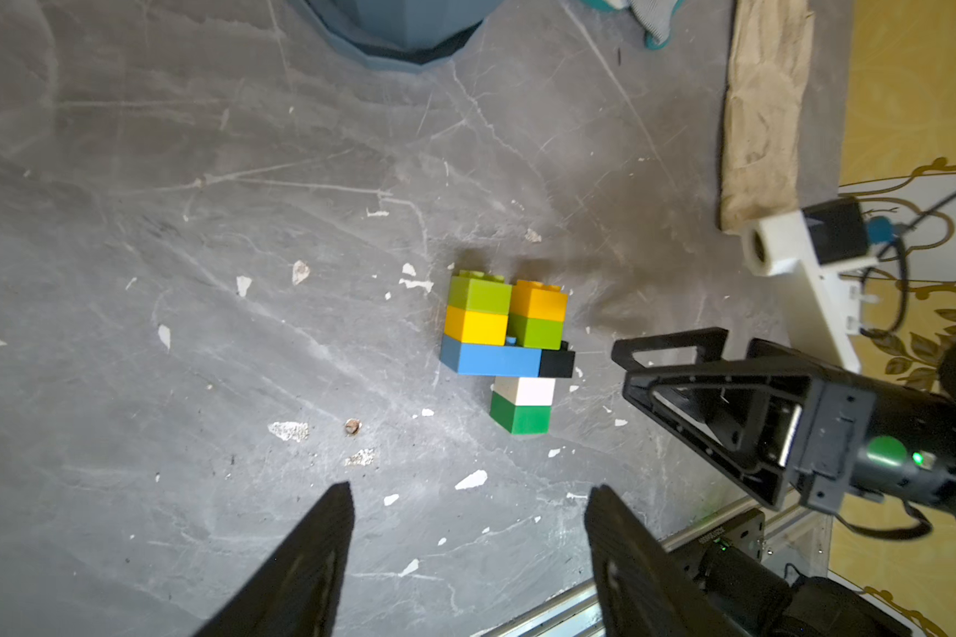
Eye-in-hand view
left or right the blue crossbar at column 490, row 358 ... right
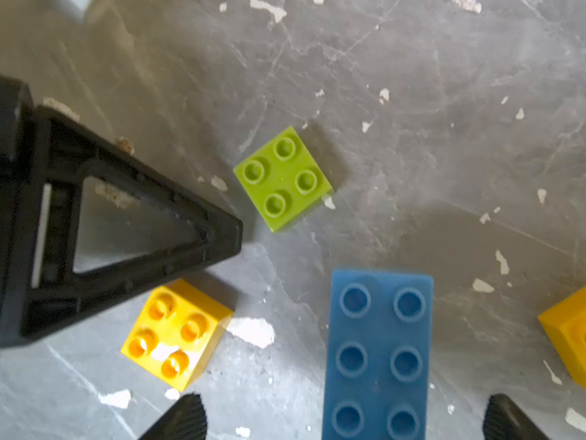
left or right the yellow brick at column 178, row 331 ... left
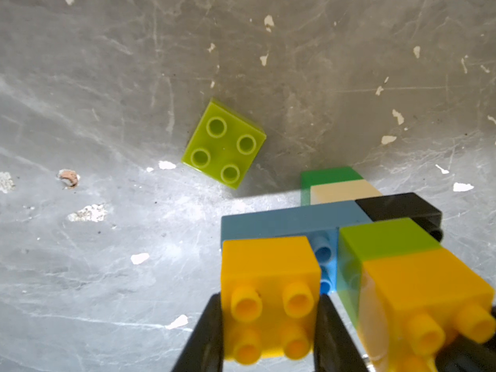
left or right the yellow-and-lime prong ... right
